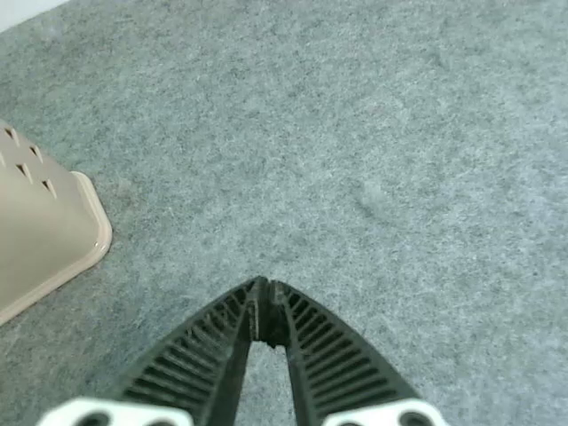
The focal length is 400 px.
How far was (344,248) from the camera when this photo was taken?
0.204 metres

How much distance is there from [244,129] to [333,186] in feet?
0.236

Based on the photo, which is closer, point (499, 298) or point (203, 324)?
point (203, 324)

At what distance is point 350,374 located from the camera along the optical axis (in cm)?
8.7

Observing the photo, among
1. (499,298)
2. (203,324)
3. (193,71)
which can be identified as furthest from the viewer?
(193,71)

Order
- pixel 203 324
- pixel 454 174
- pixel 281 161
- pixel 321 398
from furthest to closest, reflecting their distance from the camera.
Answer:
pixel 281 161 → pixel 454 174 → pixel 203 324 → pixel 321 398

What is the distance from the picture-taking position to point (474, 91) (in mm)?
232

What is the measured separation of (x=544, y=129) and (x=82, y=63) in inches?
12.54

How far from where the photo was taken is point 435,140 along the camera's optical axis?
223 millimetres

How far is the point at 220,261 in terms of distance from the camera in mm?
216

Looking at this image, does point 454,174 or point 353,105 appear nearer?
point 454,174

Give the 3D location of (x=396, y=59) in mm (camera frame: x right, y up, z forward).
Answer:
(64, 98, 253)

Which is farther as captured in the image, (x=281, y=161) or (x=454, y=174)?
(x=281, y=161)

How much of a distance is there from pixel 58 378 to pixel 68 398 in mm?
13

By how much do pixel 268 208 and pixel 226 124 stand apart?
0.069 metres

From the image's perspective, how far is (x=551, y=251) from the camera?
0.183 meters

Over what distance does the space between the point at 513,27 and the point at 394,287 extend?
183 mm

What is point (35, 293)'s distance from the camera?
0.739 feet

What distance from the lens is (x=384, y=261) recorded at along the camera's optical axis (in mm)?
197

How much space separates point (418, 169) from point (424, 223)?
3.2 cm

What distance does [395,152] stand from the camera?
224mm

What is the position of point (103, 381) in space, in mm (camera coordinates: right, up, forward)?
(-95, -83, 199)

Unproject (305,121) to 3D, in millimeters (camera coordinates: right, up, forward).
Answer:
(7, 57, 246)
